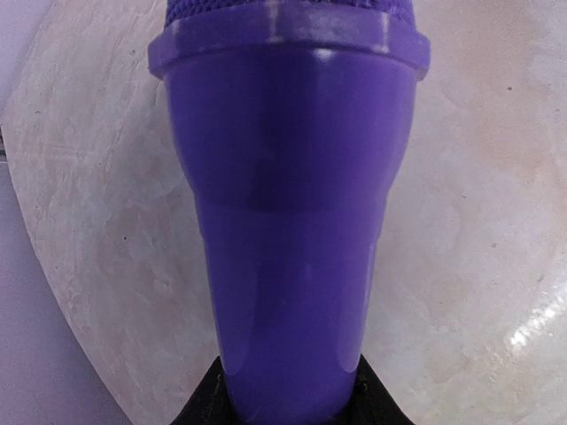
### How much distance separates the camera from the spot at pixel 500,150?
9.4 cm

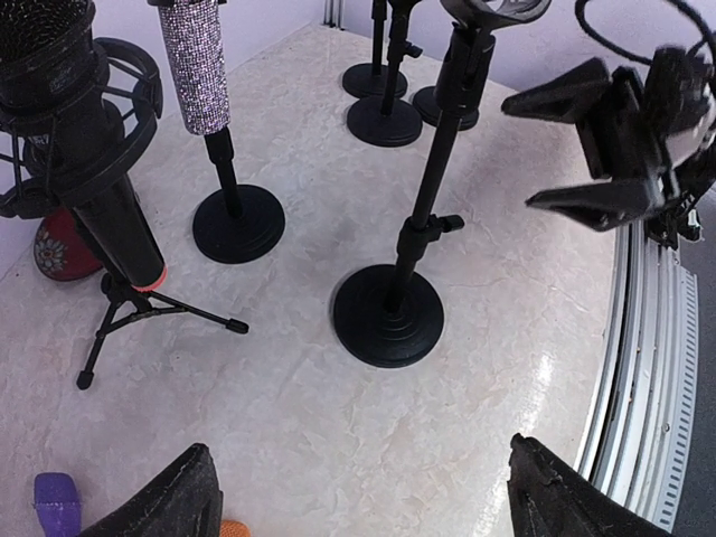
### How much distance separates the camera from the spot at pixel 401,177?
51.5 cm

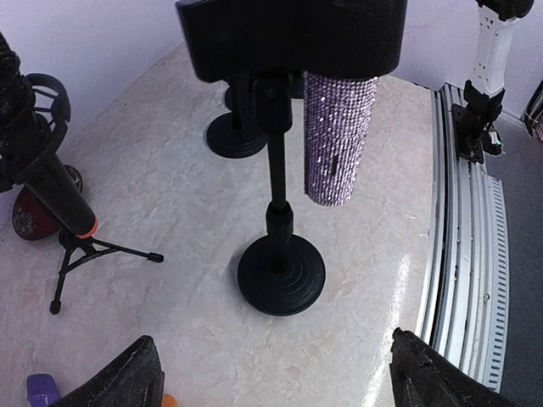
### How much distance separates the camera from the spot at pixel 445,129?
59.2 cm

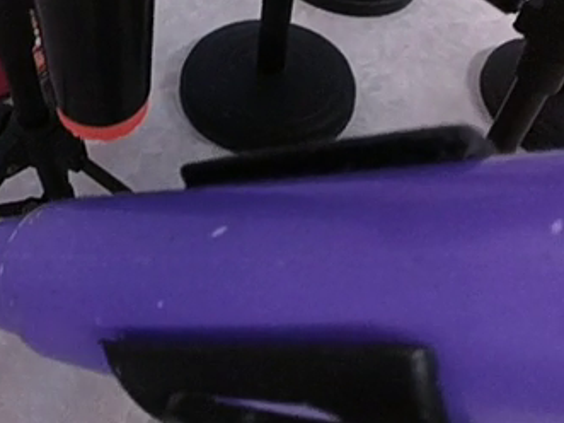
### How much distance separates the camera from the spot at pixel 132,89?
17.6 cm

